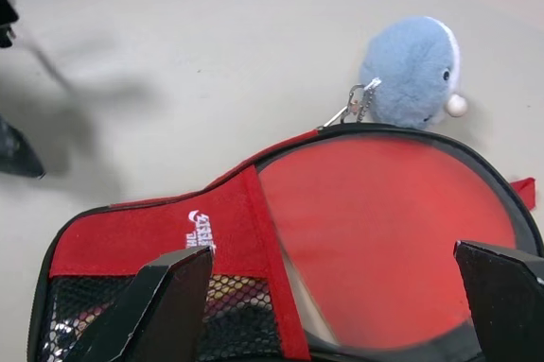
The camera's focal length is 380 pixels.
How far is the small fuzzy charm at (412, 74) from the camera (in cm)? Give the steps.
Physical size ≈ 6.3 cm
Endpoints: (397, 23), (428, 124)
Size in pixels = √((428 - 397)² + (124 - 23)²) = 106 px
Depth = focal length × physical size / size in pixels = 380 × 6.3 / 106 = 22.6 cm
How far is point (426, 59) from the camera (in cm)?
21.1
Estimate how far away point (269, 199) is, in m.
0.201
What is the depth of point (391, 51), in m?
0.223
